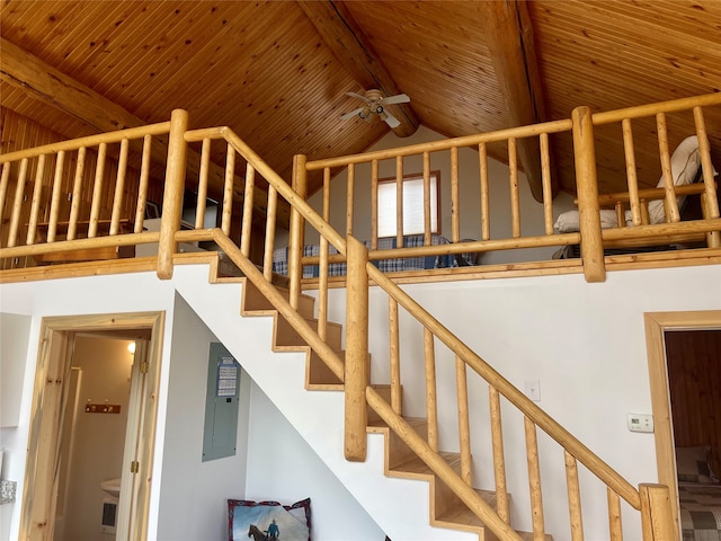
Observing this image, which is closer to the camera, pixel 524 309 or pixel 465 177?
pixel 524 309

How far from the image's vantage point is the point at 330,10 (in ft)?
15.7

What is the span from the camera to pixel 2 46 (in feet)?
12.2

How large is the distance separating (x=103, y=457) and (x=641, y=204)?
4.92 meters

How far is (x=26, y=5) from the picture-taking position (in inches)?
144

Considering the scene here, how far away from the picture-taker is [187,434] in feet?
10.2

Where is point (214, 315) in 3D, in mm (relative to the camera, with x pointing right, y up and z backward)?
(-796, -243, -2801)

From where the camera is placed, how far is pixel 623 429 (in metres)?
2.59

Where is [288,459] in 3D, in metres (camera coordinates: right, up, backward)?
(-0.51, -1.34, -3.65)

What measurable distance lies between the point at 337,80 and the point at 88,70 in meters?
2.68

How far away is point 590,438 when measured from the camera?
8.66 ft

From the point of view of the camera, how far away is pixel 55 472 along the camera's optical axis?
10.7 ft

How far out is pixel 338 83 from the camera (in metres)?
6.10

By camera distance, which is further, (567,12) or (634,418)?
(567,12)

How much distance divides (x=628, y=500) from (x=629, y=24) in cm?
270

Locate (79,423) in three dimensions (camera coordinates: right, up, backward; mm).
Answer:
(-2668, -1449, -4871)

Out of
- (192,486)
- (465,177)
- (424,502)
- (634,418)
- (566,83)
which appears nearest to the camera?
(424,502)

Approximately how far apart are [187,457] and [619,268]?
106 inches

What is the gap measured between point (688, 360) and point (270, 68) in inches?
210

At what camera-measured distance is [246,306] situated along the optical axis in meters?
2.77

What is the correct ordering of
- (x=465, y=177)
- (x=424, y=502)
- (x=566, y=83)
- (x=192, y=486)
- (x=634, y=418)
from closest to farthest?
1. (x=424, y=502)
2. (x=634, y=418)
3. (x=192, y=486)
4. (x=566, y=83)
5. (x=465, y=177)

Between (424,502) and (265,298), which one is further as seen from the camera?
(265,298)

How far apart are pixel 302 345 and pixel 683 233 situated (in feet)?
6.79
